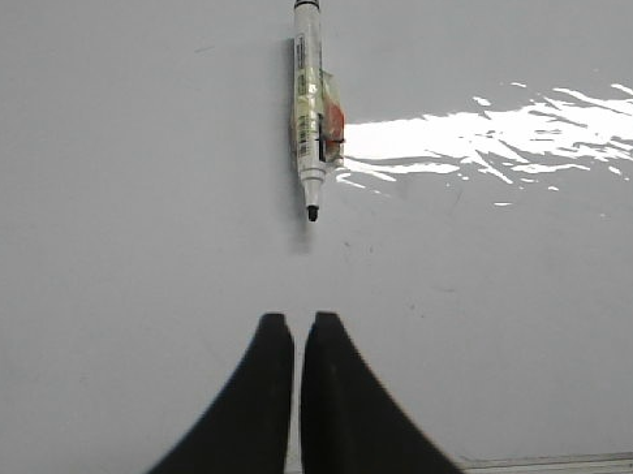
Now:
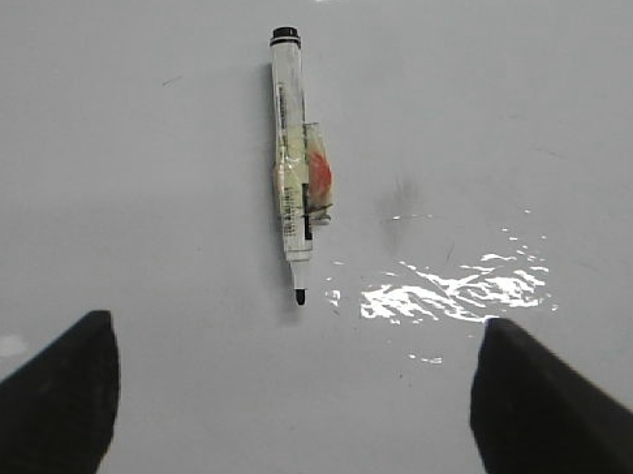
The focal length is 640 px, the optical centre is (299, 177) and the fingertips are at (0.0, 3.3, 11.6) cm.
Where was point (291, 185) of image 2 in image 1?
[307, 113]
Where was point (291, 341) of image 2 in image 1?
[302, 269]
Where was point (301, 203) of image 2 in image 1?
[316, 129]
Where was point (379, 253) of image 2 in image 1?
[393, 195]
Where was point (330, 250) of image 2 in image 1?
[344, 190]
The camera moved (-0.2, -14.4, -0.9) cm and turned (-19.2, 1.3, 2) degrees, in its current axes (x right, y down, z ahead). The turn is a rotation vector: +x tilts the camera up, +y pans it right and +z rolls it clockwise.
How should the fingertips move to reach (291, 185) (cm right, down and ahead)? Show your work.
In image 1: (307, 113)
Lens distortion: small
Without the rotation = (307, 113) rotated by (19.2, -1.3, -2) degrees = (286, -120)
Disparity in y = -120 − 185 = -305 px
Pixels from centre = -120 − 177 = -297 px
Depth = (focal length × move down − pixels from centre × move ahead) / disparity = (640 × (-14.4) − (-297) × (-0.9)) / (-305) = (-9216 − 267.3) / (-305) = -9483.3 / (-305) = 31.1 cm
Right of the camera = (x − centre x) × depth / focal length = (291 − 299) × 31.1 / 640 = -0.4 cm
Down from the camera = (y − centre y) × depth / focal length = (185 − 177) × 31.1 / 640 = 0.4 cm
Offset = (right, down, depth) − fingertips = (-0.4, 0.4, 31.1) − (0.0, 3.3, 11.6) = (-0.4, -2.9, 19.5) cm
Is that point where the fingertips would close? no
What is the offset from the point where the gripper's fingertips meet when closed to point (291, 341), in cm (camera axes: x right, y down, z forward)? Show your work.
In image 1: (302, 269)
Lens distortion: small
Without the rotation = (302, 269) rotated by (19.2, -1.3, -2) degrees = (287, 52)
Disparity in y = 52 − 341 = -289 px
Pixels from centre = 52 − 177 = -125 px
Depth = (focal length × move down − pixels from centre × move ahead) / disparity = (640 × (-14.4) − (-125) × (-0.9)) / (-289) = (-9216 − 112.5) / (-289) = -9328.5 / (-289) = 32.3 cm
Right of the camera = (x − centre x) × depth / focal length = (291 − 299) × 32.3 / 640 = -0.4 cm
Down from the camera = (y − centre y) × depth / focal length = (341 − 177) × 32.3 / 640 = 8.3 cm
Offset = (right, down, depth) − fingertips = (-0.4, 8.3, 32.3) − (0.0, 3.3, 11.6) = (-0.4, 5.0, 20.7) cm
Is that point where the fingertips would close? no
